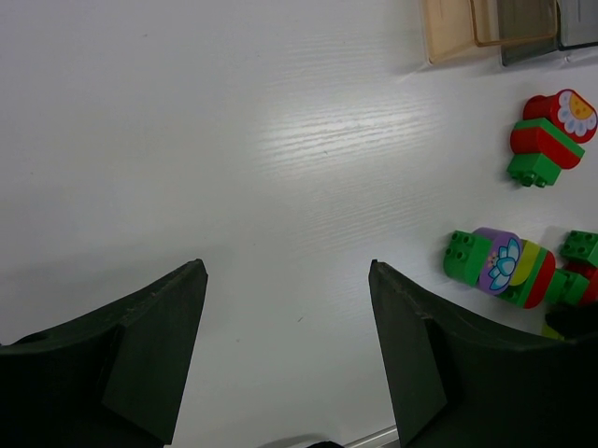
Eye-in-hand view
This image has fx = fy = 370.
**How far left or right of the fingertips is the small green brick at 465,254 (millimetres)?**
right: 160

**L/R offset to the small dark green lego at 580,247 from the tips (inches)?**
right: 12.0

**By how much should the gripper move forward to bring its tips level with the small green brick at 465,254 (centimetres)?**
11.5

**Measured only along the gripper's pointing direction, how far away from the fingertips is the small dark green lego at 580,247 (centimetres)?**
14.6

